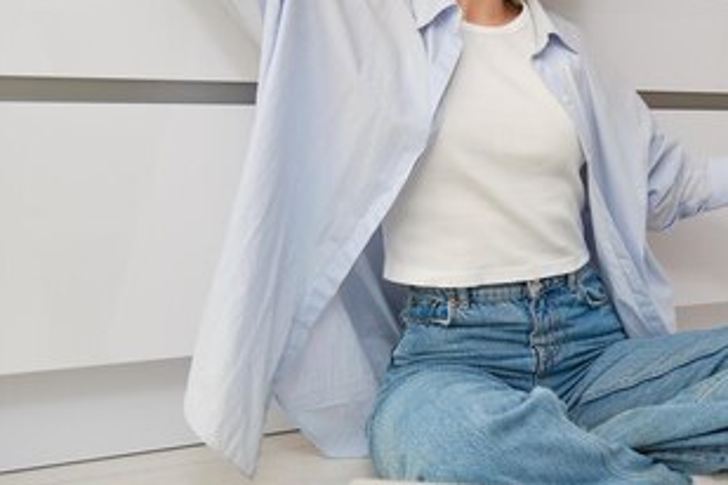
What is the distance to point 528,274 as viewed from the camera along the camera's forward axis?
4.84 feet

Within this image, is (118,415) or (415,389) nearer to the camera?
(415,389)

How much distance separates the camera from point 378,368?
160 centimetres

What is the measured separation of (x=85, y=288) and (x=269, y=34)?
15.9 inches

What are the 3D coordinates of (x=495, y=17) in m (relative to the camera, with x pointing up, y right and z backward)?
(0.30, 0.18, -1.58)

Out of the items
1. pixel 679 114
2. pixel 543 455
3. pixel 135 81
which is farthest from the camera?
pixel 679 114

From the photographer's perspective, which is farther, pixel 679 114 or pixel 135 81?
pixel 679 114

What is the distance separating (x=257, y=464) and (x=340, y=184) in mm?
421

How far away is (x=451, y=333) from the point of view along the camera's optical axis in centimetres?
145

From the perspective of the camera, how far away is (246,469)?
1.46 meters

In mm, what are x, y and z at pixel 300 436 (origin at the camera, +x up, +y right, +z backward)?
(-286, -92, -1773)

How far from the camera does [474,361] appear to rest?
1.45 metres

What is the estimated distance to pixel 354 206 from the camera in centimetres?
147

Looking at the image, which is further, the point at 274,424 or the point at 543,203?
the point at 274,424

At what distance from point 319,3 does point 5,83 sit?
40 cm

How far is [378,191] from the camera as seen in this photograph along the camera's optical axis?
1.46 metres

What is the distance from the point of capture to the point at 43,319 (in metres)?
1.52

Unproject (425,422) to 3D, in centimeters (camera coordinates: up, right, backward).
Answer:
(-20, 7, -133)

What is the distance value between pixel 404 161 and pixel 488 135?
0.12 metres

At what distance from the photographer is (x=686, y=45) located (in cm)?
194

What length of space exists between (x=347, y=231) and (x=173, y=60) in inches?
12.7

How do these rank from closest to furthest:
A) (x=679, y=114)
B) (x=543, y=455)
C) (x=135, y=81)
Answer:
(x=543, y=455) → (x=135, y=81) → (x=679, y=114)

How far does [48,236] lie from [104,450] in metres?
0.33
